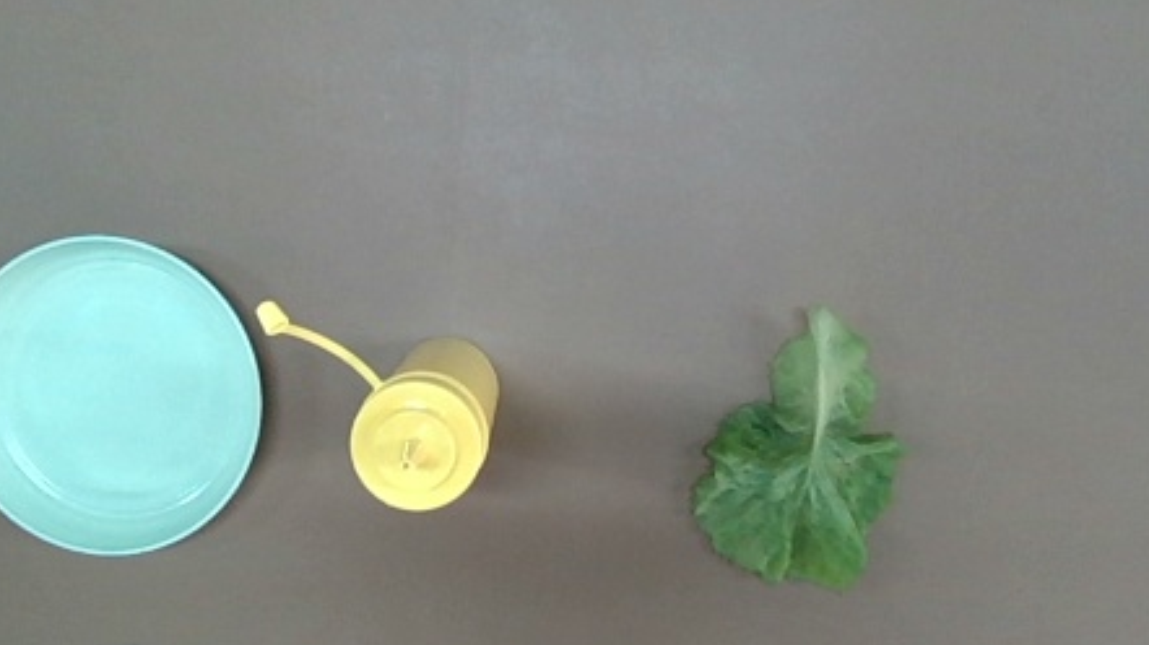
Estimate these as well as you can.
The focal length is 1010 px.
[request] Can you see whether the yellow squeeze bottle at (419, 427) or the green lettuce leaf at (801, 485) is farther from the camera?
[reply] It would be the green lettuce leaf.
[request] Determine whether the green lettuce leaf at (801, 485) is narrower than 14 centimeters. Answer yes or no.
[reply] Yes
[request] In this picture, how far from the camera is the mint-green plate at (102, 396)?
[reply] I'd estimate 63.2 centimeters.
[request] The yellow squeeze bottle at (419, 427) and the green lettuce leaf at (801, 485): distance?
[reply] It comes to 26.8 centimeters.
